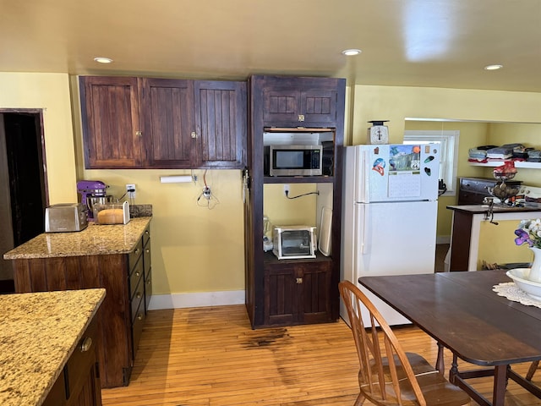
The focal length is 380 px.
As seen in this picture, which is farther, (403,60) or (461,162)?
(461,162)

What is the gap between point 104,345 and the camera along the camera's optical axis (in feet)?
8.02

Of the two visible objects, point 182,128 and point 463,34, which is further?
point 182,128

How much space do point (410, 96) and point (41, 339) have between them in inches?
141

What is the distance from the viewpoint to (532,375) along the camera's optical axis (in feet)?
8.25

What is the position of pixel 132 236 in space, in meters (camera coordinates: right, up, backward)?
(-1.01, -0.24, -2.73)

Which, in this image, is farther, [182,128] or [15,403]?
[182,128]

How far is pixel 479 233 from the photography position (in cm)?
388

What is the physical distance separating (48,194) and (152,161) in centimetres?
96

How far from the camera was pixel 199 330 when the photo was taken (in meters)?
3.34

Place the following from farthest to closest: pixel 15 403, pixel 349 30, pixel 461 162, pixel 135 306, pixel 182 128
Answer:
pixel 461 162 → pixel 182 128 → pixel 135 306 → pixel 349 30 → pixel 15 403

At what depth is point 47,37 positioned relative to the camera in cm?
224

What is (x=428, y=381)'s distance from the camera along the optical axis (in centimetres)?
181

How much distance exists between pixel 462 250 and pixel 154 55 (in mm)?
3458

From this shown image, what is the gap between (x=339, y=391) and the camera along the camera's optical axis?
250 cm

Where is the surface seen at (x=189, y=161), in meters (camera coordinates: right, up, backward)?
(-0.71, 0.37, -3.29)

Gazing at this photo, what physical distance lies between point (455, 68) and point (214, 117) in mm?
2014

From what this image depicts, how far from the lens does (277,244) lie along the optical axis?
11.5 ft

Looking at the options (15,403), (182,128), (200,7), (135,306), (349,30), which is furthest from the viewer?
(182,128)

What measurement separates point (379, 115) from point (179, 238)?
2.30 meters

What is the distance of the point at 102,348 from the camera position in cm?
244

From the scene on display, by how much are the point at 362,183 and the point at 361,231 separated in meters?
0.40

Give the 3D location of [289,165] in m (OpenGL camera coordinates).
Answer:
(0.17, 0.33, -3.29)
